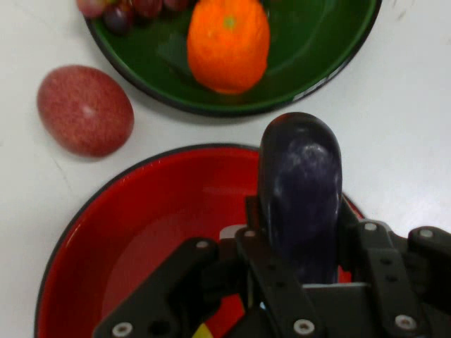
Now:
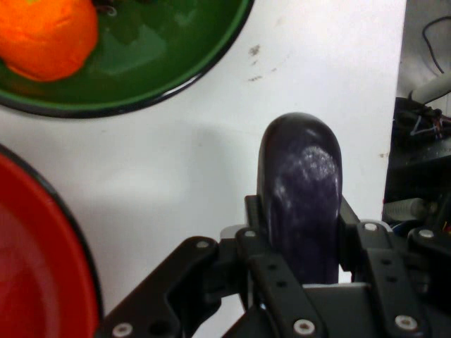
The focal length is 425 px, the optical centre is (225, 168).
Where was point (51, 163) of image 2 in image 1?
hidden
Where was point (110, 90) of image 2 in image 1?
[298, 73]
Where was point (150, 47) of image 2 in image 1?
[306, 29]
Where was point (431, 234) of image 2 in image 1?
on the gripper
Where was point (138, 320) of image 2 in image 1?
on the gripper
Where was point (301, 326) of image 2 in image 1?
on the gripper
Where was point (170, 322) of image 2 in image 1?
on the gripper
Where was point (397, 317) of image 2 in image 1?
on the gripper
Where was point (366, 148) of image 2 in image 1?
out of view
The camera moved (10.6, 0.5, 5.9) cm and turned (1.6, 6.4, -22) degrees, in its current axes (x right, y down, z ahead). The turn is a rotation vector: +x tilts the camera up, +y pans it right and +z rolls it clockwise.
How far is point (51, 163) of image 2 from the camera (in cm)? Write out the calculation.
In image 1: hidden, so can't triangulate
Depth by eye ≈ 26.0 cm
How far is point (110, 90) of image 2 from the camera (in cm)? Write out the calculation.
In image 1: (298, 73)
Lens distortion: small
Corrected for the turn = (298, 73) rotated by (-1.6, -6.4, 22) degrees = (278, 111)
Disparity in x = 278 - 110 = 168 px
Pixels from centre = 278 - 225 = 53 px
Depth = (focal length · move right - pixels from centre · move ahead) / disparity = (425 · 10.6 - 53 · 5.9) / 168 = (4505 - 312.7) / 168 = 4192.3 / 168 = 25.0 cm
